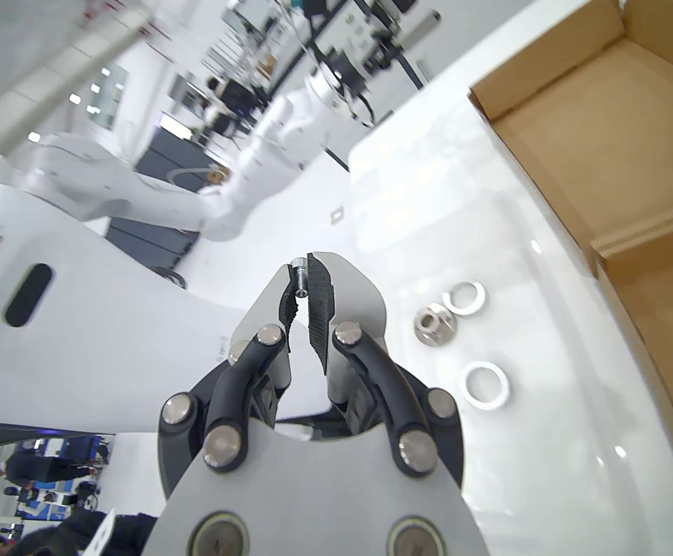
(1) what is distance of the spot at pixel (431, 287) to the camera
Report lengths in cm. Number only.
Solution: 38.2
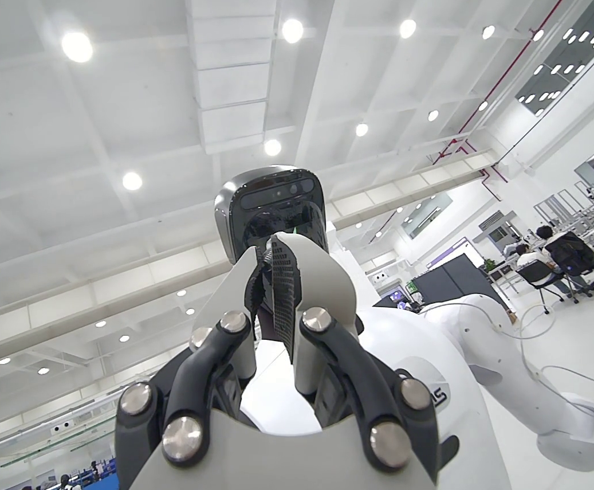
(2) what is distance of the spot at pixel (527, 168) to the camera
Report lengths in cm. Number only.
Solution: 639.7
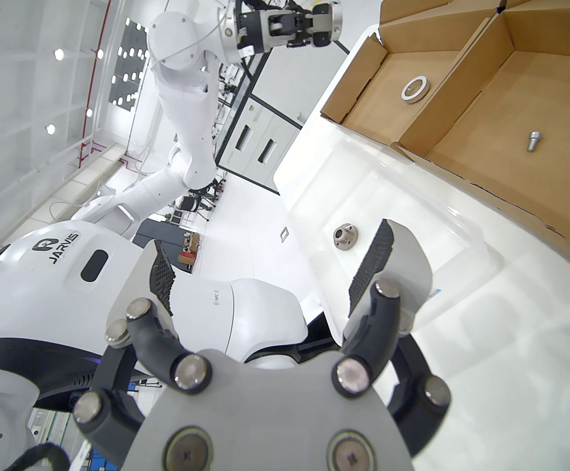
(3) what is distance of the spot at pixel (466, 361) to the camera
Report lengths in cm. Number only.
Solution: 21.7
